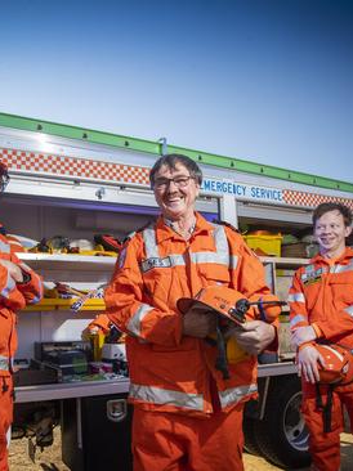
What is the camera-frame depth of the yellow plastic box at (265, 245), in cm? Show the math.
Opposite edges: (242, 237), (282, 238)
True span across the view ≈ 39.1 cm
Span in the image = √((282 - 242)² + (238 - 237)²) = 40 px
Focal length ≈ 450 px
Depth = focal length × true span / span in the image = 450 × 39.1 / 40 = 439.9 cm
